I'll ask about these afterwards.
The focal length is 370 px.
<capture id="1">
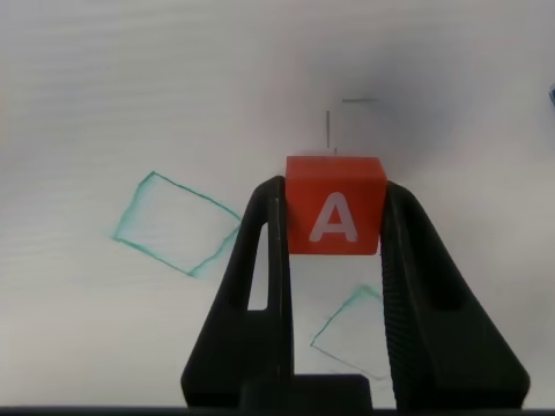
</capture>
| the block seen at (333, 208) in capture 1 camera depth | 113 millimetres |
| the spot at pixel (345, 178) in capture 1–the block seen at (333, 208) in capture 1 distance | 11 millimetres |
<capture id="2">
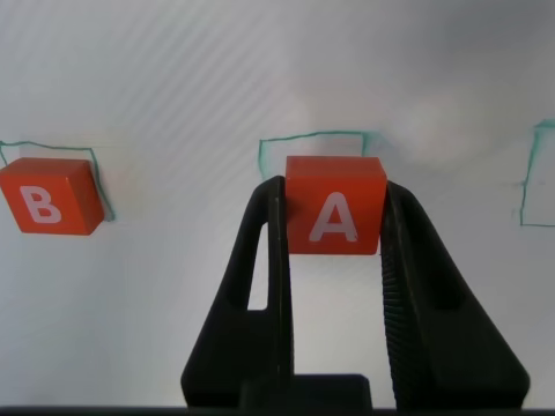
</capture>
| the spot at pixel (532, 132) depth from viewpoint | 137 millimetres |
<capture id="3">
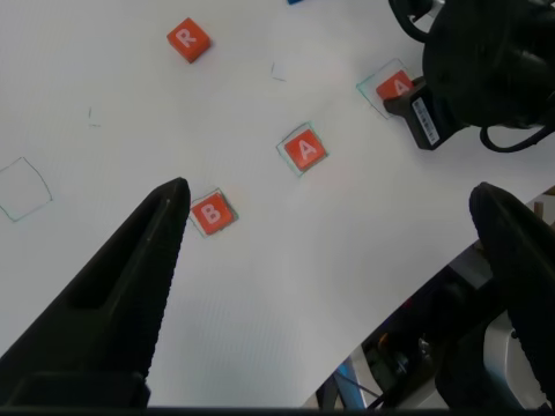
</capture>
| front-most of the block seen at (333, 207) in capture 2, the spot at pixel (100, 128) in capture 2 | The block seen at (333, 207) in capture 2 |
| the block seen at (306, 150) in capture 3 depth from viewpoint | 365 millimetres |
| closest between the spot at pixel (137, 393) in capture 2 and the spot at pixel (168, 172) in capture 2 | The spot at pixel (168, 172) in capture 2 |
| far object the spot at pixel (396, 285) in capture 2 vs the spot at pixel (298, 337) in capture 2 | The spot at pixel (298, 337) in capture 2 |
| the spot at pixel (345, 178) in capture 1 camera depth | 108 millimetres |
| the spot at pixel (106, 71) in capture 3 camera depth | 375 millimetres |
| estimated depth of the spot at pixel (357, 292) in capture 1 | 180 millimetres |
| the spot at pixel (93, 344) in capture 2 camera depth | 227 millimetres |
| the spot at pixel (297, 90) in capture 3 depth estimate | 384 millimetres |
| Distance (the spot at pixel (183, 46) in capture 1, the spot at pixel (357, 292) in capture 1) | 130 millimetres |
